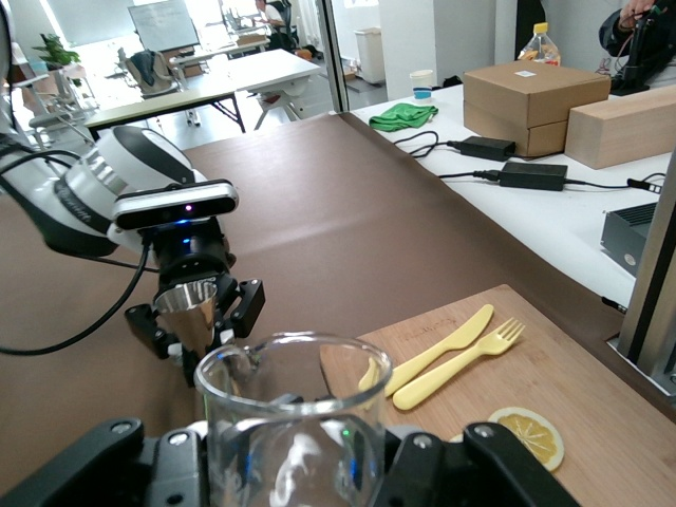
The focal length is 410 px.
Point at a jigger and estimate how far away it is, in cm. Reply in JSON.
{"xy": [186, 305], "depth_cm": 33.1}
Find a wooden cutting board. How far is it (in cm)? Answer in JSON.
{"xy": [618, 438], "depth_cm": 32.1}
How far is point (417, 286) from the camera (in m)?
0.548
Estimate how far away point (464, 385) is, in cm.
38.5
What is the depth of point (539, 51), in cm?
100.9
